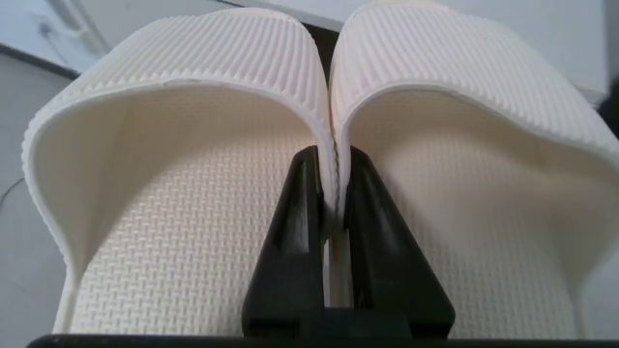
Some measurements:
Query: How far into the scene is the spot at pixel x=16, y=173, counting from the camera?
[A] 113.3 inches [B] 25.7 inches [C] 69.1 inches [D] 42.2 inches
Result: [D] 42.2 inches
